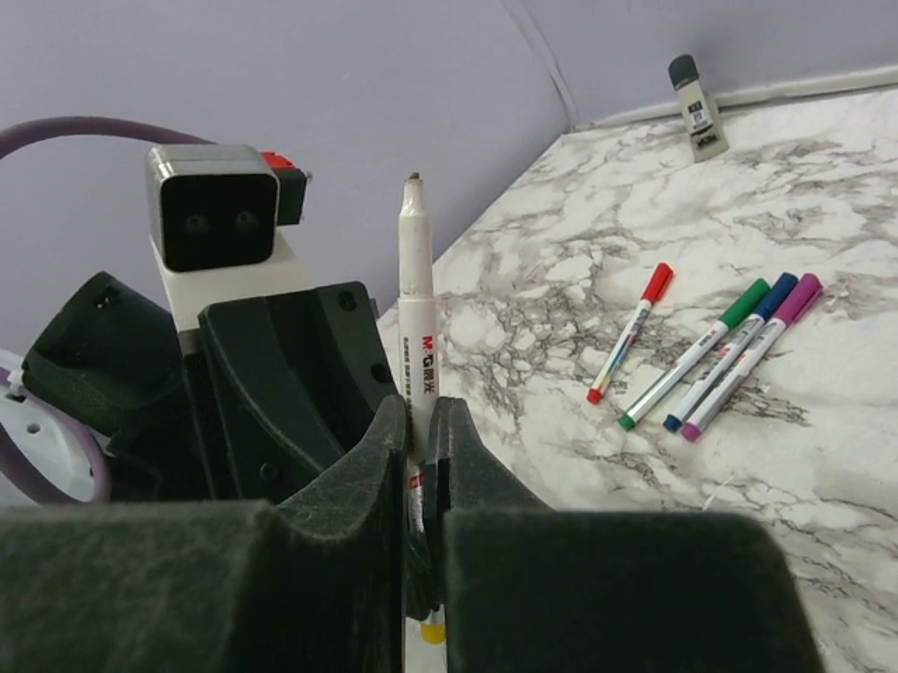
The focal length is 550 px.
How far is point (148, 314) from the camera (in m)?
0.252
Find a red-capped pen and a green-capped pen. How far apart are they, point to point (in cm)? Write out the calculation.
Red-capped pen: pixel (662, 276), depth ≈ 45.4 cm
Green-capped pen: pixel (752, 295), depth ≈ 37.9 cm
Difference across the image ≈ 4.0 cm
Depth difference = 45.4 - 37.9 = 7.5 cm
Distance = sqrt(difference across the image^2 + depth difference^2) = sqrt(4.0^2 + 7.5^2) = 8.5 cm
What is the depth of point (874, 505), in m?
0.260
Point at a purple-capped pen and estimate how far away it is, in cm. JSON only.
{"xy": [808, 288], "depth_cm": 35.7}
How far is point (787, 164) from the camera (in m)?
0.472
